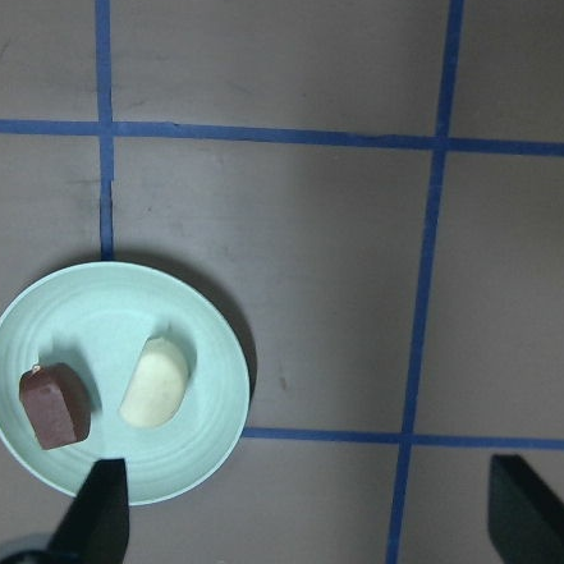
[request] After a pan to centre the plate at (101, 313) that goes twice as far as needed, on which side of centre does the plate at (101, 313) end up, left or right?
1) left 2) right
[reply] 2)
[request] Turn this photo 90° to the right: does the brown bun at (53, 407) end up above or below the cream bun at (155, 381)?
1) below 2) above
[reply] 2)
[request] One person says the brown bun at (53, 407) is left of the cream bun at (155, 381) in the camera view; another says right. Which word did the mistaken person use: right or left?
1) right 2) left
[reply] 1)
